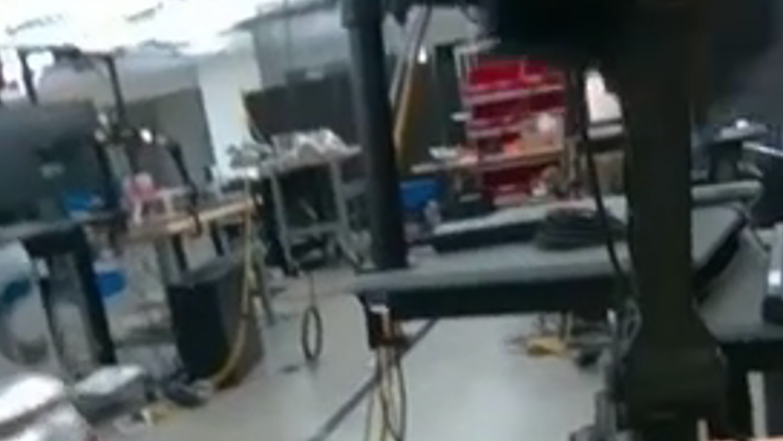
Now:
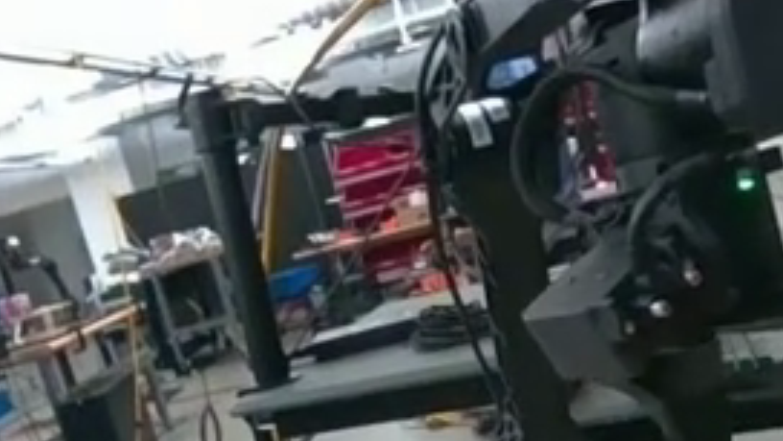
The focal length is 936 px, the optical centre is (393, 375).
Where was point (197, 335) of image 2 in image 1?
[308, 239]
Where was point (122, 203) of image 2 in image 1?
[250, 99]
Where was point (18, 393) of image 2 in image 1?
[133, 272]
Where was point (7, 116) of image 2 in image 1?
[148, 2]
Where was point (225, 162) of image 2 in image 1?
[370, 39]
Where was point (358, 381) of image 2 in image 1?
[478, 272]
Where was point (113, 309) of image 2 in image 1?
[231, 201]
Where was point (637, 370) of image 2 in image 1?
moved
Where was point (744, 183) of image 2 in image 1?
moved
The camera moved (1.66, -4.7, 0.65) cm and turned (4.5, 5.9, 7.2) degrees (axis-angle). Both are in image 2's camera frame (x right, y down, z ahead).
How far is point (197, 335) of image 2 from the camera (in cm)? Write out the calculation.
Same point in image 1: (308, 239)
Lens distortion: small
Without the rotation = (308, 239) rotated by (-4.5, -5.9, -7.2) degrees = (199, 330)
Parallax in y = 330 - 335 = -5 px, too small to triangulate
Depth by eye ~ 585.7 cm
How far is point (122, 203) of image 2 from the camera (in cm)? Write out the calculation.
Same point in image 1: (250, 99)
Lens distortion: small
Without the rotation = (250, 99) rotated by (-4.5, -5.9, -7.2) degrees = (124, 198)
Parallax in y = 198 - 203 = -5 px, too small to triangulate
Depth by eye ~ 539.0 cm
